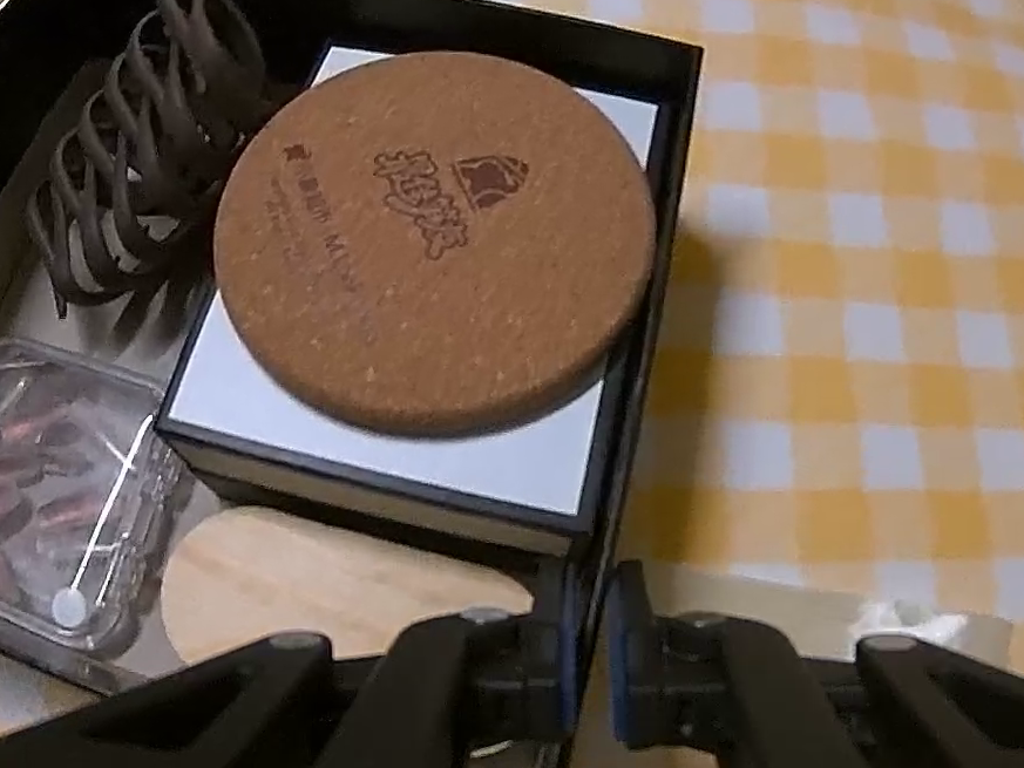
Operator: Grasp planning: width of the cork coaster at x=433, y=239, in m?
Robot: 0.095 meters
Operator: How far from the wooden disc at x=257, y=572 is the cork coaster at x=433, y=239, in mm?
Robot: 82 millimeters
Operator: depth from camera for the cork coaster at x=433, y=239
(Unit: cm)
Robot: 17.8 centimeters
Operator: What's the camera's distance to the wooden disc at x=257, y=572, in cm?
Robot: 17.7 centimeters
